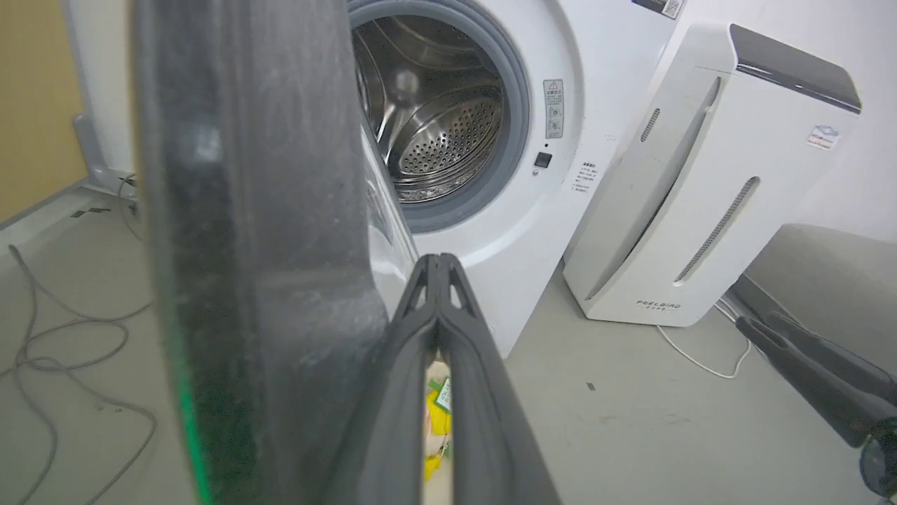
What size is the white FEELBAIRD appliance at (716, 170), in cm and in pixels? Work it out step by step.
True span: about 75.0 cm
Edge pixels: (631, 322), (788, 46)
Span in the image = sqrt((788 - 631)^2 + (322 - 46)^2) = 318 px
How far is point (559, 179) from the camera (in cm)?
54.5
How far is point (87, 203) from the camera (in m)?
0.943
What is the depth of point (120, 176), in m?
0.979
